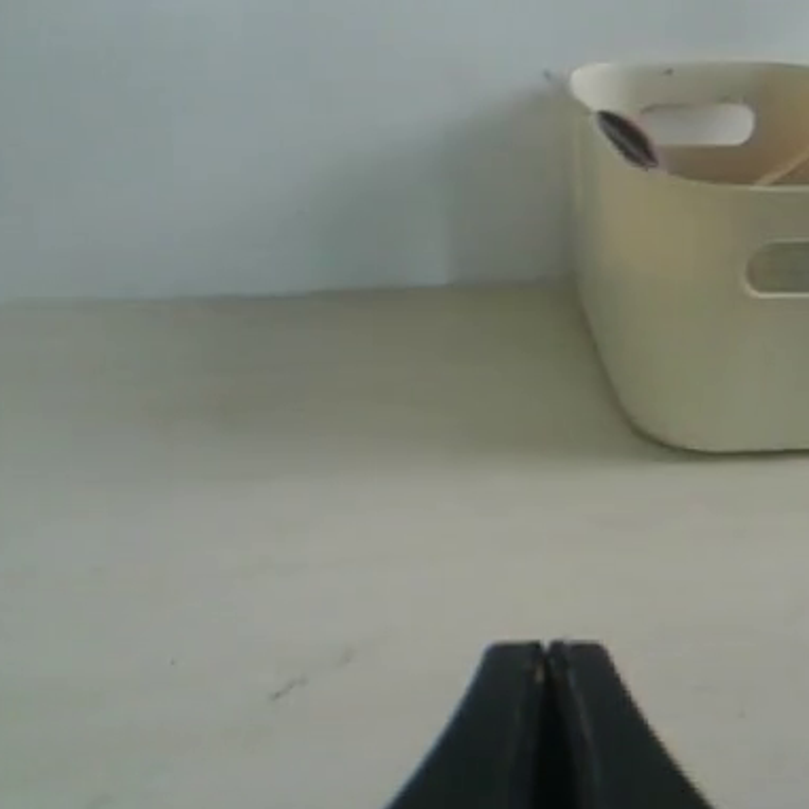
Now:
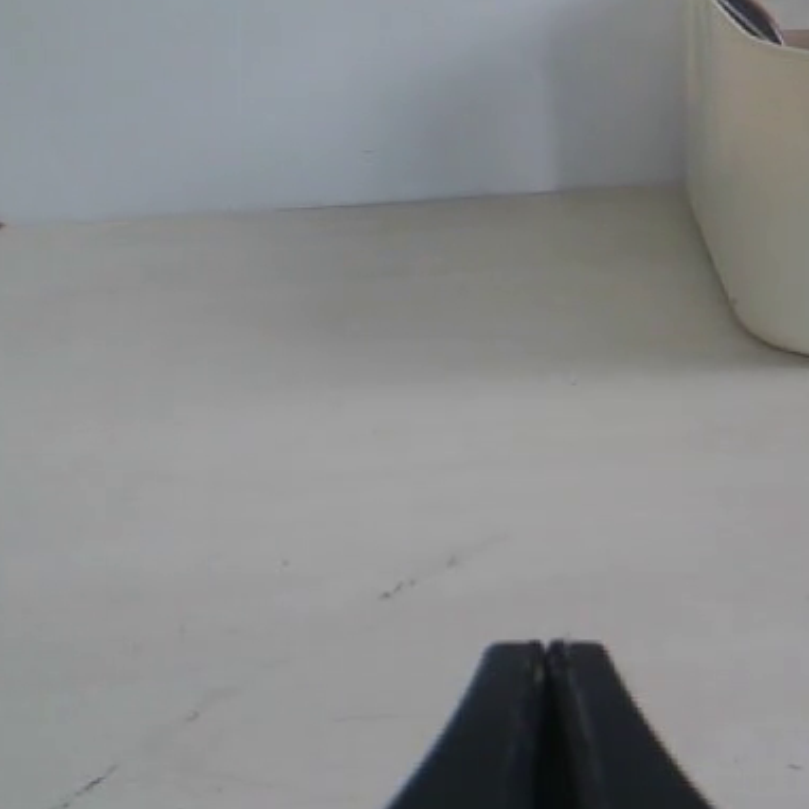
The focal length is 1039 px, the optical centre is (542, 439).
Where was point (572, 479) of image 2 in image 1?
[464, 575]
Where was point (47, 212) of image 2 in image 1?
out of view
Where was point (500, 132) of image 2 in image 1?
[400, 230]
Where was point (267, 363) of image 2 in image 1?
[161, 456]
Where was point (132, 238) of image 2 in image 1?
[24, 326]
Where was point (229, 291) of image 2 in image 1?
[124, 382]
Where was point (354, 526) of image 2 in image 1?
[245, 624]
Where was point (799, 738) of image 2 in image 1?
out of view
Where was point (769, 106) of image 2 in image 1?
[650, 224]
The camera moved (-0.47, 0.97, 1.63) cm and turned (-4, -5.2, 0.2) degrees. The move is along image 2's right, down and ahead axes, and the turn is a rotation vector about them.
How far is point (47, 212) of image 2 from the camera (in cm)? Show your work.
Match in image 1: out of view, so can't triangulate
Depth ≈ 64.3 cm
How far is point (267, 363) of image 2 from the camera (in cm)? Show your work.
Match in image 1: (161, 456)
Lens distortion: small
With the camera's turn undone = (161, 456) rotated by (4, 5.2, -0.2) degrees = (264, 385)
Disparity in y = 385 - 363 = 22 px
Pixels from centre = 385 - 439 = -54 px
Depth = (focal length × move down - pixels from centre × move ahead) / disparity = (1039 × 0.97 - (-54) × 1.63) / 22 = (1007.83 - (-88.02)) / 22 = 1095.85 / 22 = 49.8 cm
